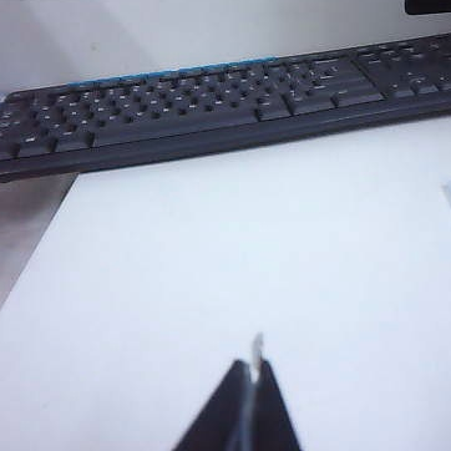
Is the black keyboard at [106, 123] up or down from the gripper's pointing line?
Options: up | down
down
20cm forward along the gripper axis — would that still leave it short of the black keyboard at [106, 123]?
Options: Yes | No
Yes
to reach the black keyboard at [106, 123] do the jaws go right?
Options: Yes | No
No
